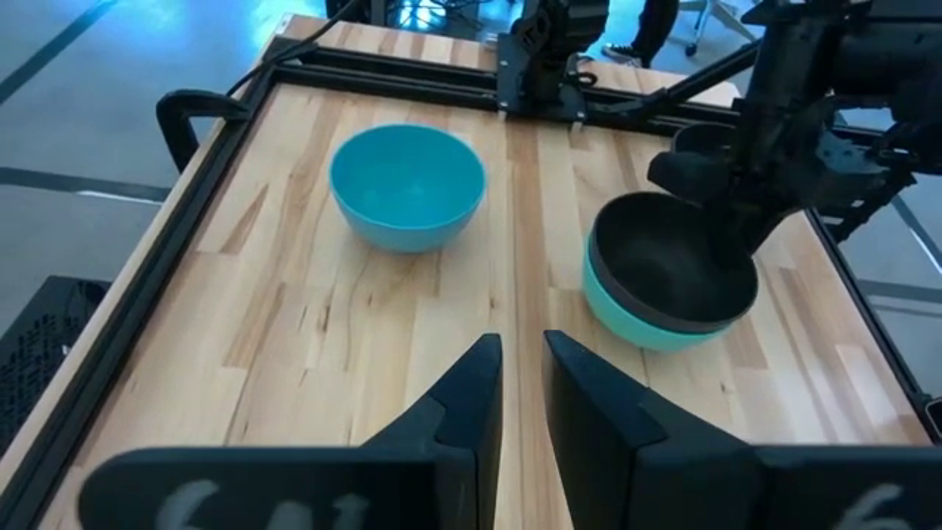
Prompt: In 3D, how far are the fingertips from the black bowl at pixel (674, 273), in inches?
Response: 15.8 inches.

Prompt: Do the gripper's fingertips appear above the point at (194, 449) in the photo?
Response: Yes.

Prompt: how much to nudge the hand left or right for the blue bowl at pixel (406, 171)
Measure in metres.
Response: 0.087 metres left.

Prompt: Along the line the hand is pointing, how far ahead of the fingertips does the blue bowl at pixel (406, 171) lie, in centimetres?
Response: 43.2 centimetres.

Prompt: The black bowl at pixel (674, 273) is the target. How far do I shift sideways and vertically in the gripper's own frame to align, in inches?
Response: 7.2 inches right, then 4.2 inches down.

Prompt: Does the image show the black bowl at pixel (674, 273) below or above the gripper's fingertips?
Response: Above.

